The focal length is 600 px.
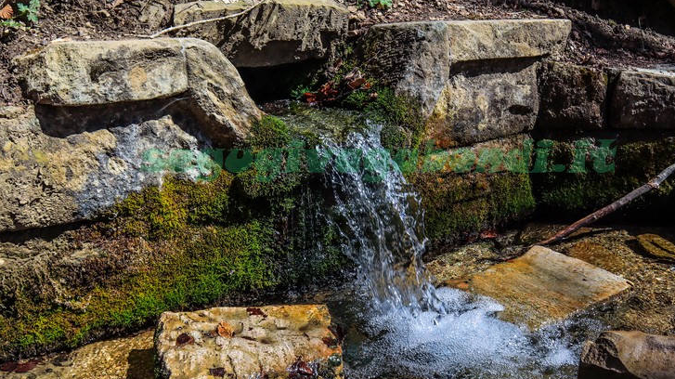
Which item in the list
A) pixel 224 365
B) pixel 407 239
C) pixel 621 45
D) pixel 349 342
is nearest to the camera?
pixel 224 365

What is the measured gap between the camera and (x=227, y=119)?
9.74ft

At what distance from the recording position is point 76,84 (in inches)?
101

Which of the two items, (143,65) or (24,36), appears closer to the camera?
(143,65)

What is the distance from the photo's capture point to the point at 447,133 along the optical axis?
3650 millimetres

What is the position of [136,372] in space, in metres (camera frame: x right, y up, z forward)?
(-0.88, -0.80, 2.66)

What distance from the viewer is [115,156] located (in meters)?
2.78

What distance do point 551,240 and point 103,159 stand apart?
2.63 m

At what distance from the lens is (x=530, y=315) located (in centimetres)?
296

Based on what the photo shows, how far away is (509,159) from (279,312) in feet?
6.53

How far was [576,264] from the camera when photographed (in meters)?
3.41

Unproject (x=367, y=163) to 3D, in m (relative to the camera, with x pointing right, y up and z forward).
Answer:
(0.16, 0.14, 3.20)

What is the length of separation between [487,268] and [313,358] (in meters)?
1.38

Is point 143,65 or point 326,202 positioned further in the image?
point 326,202

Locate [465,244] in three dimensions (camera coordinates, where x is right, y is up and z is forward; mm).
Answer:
(835, -360, 3855)

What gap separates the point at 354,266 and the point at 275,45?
1336 mm

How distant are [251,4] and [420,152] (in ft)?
4.30

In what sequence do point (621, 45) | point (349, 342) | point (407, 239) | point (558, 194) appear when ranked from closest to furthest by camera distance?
point (349, 342) < point (407, 239) < point (558, 194) < point (621, 45)

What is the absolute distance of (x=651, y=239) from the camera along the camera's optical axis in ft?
12.2

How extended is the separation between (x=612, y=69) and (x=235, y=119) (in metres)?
2.46

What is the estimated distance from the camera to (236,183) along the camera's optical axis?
9.96 ft

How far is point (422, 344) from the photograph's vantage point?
2822mm

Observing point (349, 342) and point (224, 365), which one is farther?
point (349, 342)
